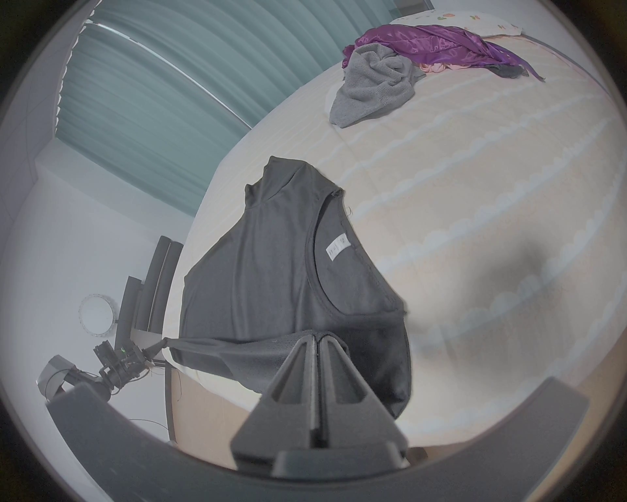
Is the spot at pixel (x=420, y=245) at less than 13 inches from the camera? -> yes
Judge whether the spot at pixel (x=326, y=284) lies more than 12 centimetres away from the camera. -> yes
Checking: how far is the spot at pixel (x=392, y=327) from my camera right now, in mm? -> Somewhere near 133 millimetres.
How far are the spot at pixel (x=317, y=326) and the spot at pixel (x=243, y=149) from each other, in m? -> Looks like 1.023 metres.
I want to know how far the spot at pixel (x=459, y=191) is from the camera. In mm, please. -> Close to 135 millimetres.
